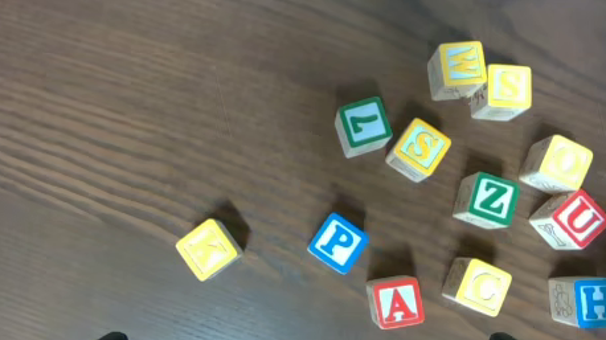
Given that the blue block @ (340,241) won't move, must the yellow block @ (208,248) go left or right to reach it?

right

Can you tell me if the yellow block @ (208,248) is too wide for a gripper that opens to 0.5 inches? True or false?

true

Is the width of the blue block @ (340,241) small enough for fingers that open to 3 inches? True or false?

true

